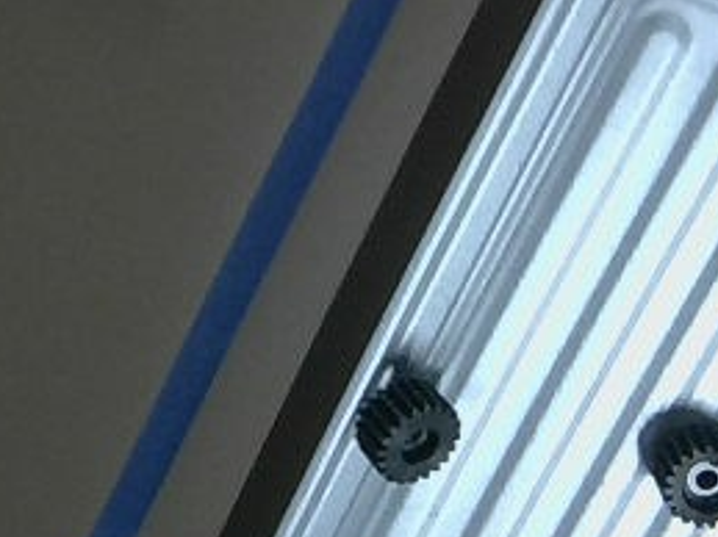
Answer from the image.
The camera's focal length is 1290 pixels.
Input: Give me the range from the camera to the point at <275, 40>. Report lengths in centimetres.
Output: Around 27.5 centimetres.
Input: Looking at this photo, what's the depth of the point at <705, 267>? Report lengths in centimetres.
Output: Close to 29.3 centimetres.
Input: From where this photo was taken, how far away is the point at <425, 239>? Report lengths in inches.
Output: Approximately 11.2 inches.
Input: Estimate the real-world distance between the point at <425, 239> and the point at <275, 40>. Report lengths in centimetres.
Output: Roughly 5.4 centimetres in a straight line.
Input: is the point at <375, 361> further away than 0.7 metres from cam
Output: No
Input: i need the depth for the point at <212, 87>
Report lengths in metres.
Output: I'd estimate 0.278 metres.
